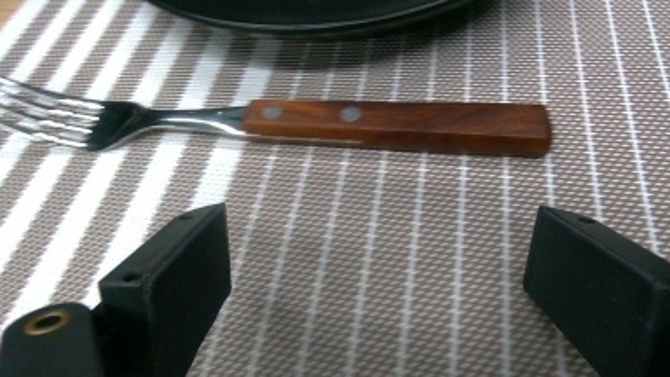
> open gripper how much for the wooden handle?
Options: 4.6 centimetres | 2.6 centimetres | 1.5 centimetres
1.5 centimetres
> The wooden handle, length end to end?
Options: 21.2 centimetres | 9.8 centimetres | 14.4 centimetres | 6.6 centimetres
9.8 centimetres
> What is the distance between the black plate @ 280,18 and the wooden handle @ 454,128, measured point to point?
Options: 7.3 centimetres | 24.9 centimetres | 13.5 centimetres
7.3 centimetres
